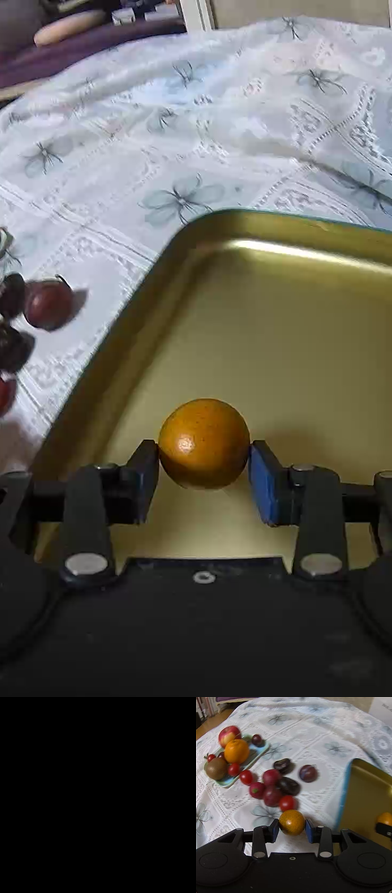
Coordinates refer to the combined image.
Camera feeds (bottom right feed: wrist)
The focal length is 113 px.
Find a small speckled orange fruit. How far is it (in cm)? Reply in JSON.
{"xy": [292, 822], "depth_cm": 13.9}
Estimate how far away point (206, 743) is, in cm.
33.3
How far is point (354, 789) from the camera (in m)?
0.248
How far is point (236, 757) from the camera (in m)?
0.245
